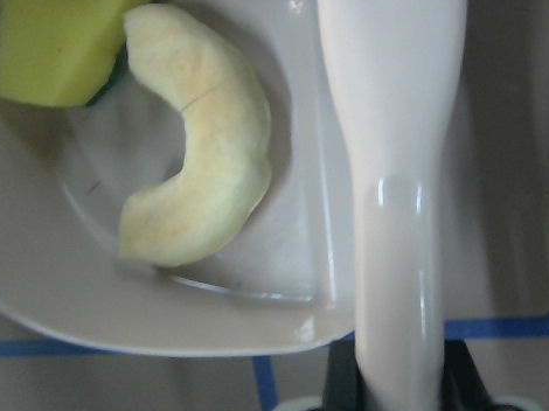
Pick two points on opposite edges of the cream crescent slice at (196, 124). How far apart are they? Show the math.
Physical span ≈ 10.0 cm
Opposite edges: (193, 260), (199, 22)
Apparent span = √((199 - 193)² + (260 - 22)²) = 238 px
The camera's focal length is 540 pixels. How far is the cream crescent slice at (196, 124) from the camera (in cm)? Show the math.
Distance = focal length × physical span / apparent span = 540 × 10.0 / 238 = 22.7 cm
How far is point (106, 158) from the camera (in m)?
0.256
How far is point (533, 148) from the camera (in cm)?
22.3
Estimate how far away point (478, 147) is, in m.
0.228
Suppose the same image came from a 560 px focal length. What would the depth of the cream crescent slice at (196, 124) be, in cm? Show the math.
Distance = focal length × physical span / apparent span = 560 × 10.0 / 238 = 23.5 cm
